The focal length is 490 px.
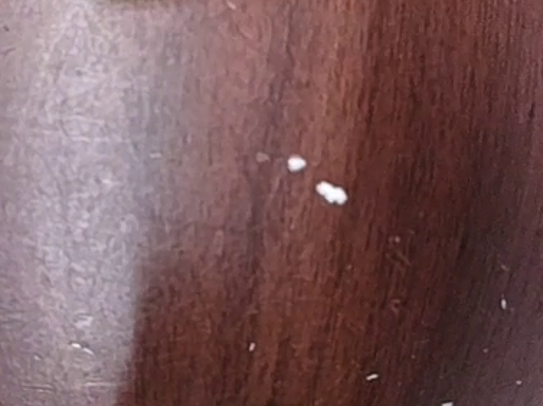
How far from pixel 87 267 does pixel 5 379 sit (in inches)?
1.30

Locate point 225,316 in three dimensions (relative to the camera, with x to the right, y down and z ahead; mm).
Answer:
(-8, 19, 79)

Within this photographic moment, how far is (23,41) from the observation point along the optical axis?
67mm

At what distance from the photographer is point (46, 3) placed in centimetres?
6.6

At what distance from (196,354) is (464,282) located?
48 mm

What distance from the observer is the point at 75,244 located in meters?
0.08

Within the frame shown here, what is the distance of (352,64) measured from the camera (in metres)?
0.07

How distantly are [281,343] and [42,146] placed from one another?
51 mm

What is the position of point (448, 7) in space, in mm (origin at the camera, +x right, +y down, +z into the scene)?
(27, -30, 68)

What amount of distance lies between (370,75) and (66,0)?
0.155 feet

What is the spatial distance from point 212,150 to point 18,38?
3.6 cm

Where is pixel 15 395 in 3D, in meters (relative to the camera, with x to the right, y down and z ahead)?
(-0.051, 0.038, 0.083)

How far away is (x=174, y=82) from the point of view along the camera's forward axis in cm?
7.0

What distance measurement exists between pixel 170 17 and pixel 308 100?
2.4cm

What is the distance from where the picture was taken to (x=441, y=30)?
0.225ft

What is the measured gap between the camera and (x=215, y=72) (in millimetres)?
70

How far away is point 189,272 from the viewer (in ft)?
0.25

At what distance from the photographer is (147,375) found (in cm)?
8.2
